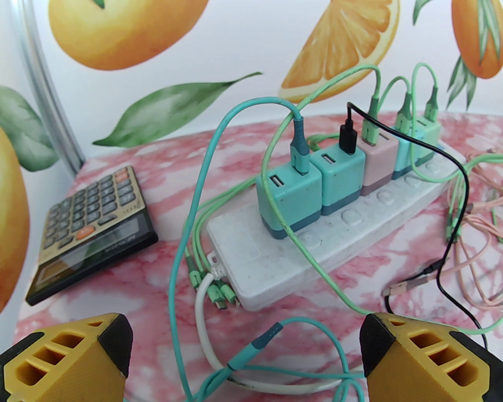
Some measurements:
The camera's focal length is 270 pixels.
Input: Sliding the white power strip located at (264,268) toward the calculator located at (100,225)? Push it left or right, as the camera sees it?
Output: Left
Input: If a sideways scanning beam hits the calculator located at (100,225) after the teal plug located at (341,169), is it travelling toward the right or left?
Output: Left
Input: Looking from the bottom of the picture upward, is the white power strip located at (264,268) seen later than the teal plug located at (341,169)?
Output: No
Input: If a sheet were pulled sideways across the picture so it covered the teal plug located at (341,169) before the white power strip located at (264,268), which side would it come from, right or left?
Output: Right
